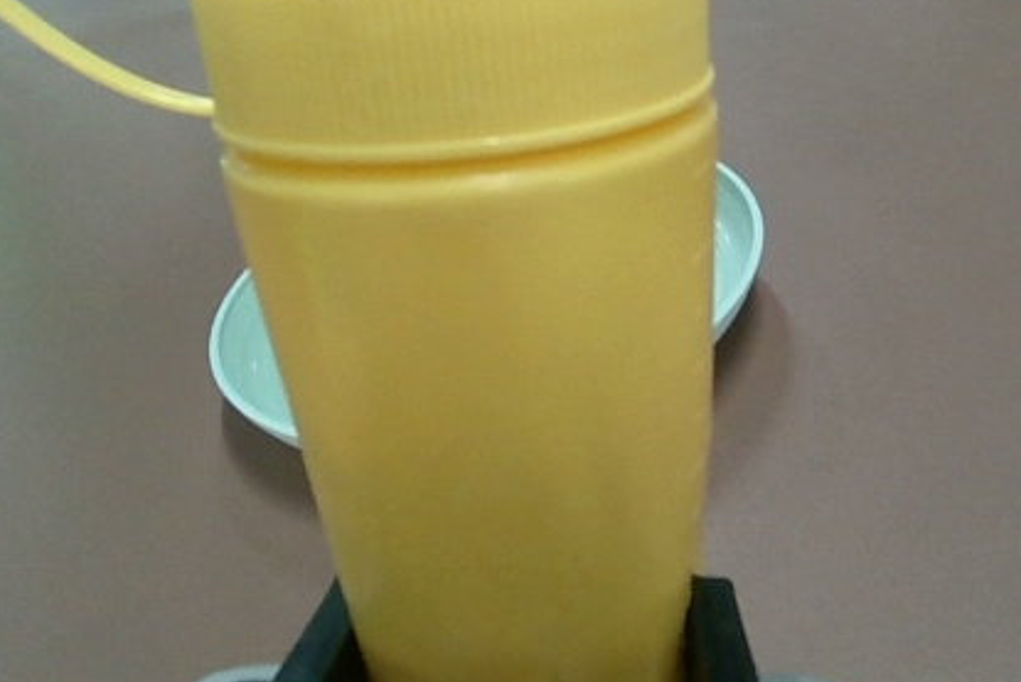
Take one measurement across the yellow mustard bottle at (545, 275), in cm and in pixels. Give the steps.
Real size ≈ 4.2 cm
Edge pixels: (263, 293), (710, 266)
Size in the image = √((710 − 263)² + (293 − 266)²) = 448 px
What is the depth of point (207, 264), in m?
0.442
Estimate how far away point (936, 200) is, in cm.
37.3
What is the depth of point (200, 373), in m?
0.366
